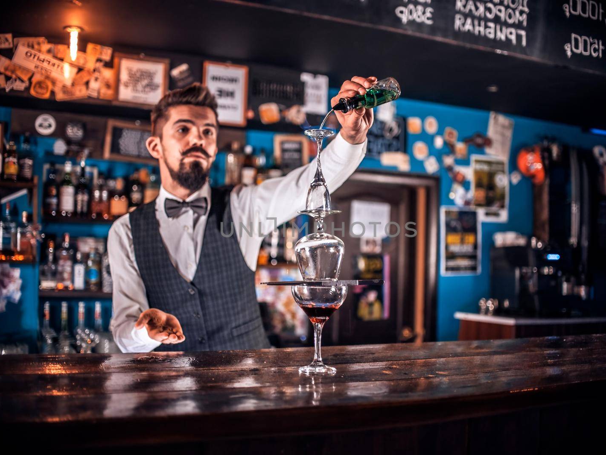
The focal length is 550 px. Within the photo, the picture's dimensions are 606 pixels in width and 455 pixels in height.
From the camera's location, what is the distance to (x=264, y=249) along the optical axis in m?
3.96

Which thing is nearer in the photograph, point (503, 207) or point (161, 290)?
point (161, 290)

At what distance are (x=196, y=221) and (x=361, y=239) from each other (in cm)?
253

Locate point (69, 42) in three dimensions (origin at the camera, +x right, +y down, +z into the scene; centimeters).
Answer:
(-143, -113, 340)

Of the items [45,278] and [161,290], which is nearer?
[161,290]

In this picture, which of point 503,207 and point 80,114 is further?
point 503,207

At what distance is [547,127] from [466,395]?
508 centimetres

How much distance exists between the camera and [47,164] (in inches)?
141

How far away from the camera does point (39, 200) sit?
11.5 ft

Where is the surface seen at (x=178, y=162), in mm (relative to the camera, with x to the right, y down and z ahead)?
(-550, -288, 2441)

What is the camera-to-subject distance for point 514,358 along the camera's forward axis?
1.57m

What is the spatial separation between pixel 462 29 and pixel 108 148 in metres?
2.32

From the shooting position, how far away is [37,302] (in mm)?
3549

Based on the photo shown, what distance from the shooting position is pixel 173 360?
4.76 ft

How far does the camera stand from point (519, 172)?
535cm

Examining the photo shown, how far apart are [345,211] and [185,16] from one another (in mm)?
2203

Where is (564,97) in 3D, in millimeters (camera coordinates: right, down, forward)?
(2187, -1086, 4551)

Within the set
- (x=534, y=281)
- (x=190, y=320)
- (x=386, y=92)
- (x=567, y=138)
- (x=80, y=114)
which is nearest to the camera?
(x=386, y=92)

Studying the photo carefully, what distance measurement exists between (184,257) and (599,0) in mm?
2658

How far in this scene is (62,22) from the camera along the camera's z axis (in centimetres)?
315

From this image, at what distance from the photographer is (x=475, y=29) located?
109 inches

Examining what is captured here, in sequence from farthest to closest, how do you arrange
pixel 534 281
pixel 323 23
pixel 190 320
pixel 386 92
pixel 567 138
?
pixel 567 138
pixel 534 281
pixel 323 23
pixel 190 320
pixel 386 92

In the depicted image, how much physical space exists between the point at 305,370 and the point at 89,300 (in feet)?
9.12
